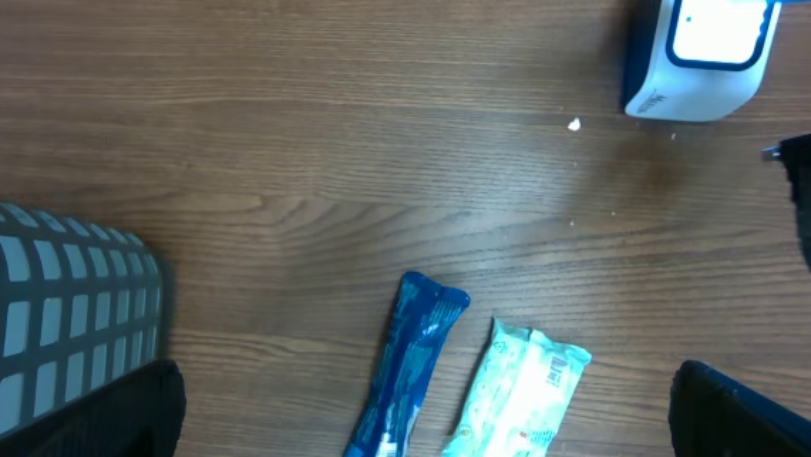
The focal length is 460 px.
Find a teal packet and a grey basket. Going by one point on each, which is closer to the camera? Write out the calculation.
Teal packet: at (529, 370), depth ≈ 37.3 cm
Grey basket: at (66, 279), depth ≈ 25.3 cm
Compare the depths: 25.3 < 37.3
Closer to the camera: grey basket
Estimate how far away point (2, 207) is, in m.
0.237
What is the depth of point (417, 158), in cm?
41.7
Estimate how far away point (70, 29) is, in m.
0.431
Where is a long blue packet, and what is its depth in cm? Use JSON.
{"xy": [433, 305], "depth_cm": 37.7}
